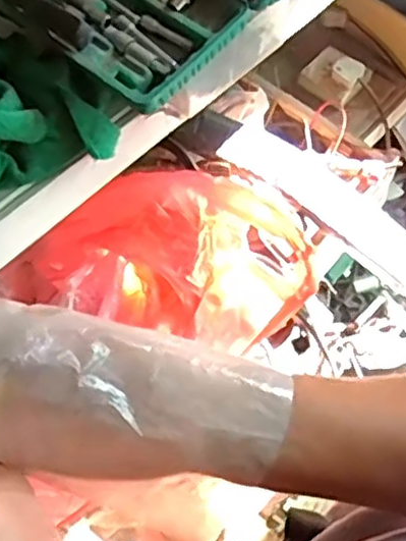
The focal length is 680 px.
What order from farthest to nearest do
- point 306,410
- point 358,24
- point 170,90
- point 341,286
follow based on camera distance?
point 341,286, point 358,24, point 170,90, point 306,410

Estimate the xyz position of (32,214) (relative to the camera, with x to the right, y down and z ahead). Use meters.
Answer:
(-0.148, -0.049, 0.598)

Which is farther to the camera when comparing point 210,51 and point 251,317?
point 251,317

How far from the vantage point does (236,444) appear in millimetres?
361

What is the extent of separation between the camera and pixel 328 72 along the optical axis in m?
1.040

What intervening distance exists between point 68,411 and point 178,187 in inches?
16.21

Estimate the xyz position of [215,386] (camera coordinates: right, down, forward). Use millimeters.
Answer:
(7, 60, 361)

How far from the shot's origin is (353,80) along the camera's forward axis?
40.55 inches

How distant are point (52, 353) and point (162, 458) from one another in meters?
0.081

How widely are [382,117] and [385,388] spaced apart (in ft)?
2.552

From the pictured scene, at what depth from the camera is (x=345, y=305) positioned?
145.4 cm

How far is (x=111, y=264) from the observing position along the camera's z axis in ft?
2.272

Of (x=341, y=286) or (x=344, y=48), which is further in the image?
(x=341, y=286)

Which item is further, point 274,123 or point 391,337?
point 391,337

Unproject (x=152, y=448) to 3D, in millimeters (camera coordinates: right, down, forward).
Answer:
(-25, 89, 354)

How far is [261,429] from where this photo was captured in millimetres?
362

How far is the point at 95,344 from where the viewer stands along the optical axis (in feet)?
1.136

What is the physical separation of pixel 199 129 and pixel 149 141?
0.832 feet

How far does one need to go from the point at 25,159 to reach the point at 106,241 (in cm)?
20.2

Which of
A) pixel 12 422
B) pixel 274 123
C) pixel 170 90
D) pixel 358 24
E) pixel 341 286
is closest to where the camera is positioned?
pixel 12 422

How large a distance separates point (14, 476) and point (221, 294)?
40.2cm

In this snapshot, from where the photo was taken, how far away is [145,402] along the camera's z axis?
348 millimetres

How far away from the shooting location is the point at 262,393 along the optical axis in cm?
37.1
